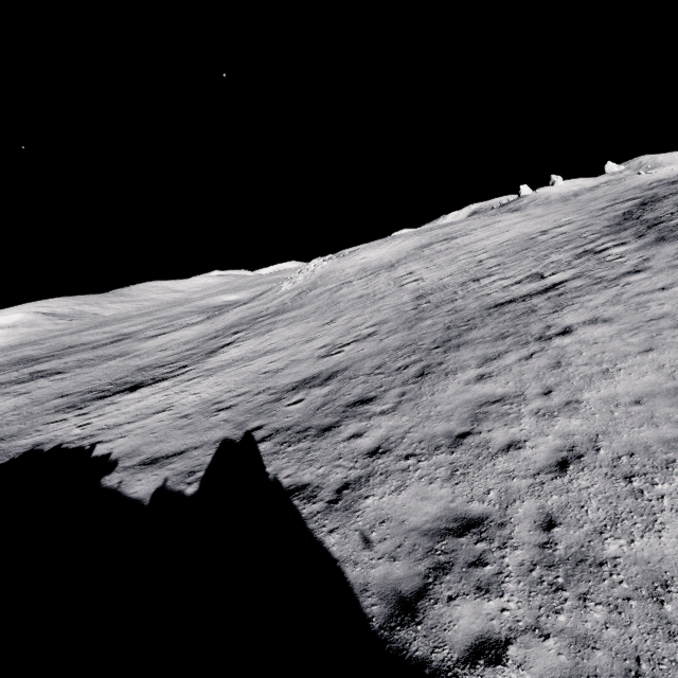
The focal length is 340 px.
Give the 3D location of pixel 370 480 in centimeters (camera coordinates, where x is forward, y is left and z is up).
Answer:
(791, -73, -330)

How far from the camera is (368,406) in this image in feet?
36.9

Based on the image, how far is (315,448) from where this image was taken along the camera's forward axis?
980 centimetres

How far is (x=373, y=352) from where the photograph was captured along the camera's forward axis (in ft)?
50.8

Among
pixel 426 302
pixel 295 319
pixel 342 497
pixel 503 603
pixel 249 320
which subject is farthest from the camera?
pixel 249 320

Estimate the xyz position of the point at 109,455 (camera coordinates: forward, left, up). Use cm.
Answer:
(1340, 906, -458)

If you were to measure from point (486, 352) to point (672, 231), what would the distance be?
1289 centimetres

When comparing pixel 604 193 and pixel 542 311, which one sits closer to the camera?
pixel 542 311

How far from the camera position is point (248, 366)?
20.0 meters

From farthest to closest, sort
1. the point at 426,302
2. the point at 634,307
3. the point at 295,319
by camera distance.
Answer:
the point at 295,319
the point at 426,302
the point at 634,307

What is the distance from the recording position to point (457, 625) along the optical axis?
463 cm

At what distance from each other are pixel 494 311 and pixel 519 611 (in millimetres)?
12329

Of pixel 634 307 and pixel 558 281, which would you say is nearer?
pixel 634 307

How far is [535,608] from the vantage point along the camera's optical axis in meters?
4.59

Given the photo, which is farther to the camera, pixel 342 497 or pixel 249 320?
pixel 249 320

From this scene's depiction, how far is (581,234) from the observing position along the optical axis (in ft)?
69.7

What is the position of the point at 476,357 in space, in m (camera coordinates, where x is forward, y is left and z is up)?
(11.80, -4.78, -0.65)

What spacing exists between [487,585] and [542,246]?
22.2 metres

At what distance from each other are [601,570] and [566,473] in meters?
1.91

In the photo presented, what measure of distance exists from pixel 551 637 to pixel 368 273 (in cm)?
3265

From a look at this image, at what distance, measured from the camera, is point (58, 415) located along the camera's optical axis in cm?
2089

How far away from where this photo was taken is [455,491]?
22.6ft

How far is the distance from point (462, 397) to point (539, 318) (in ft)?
18.5
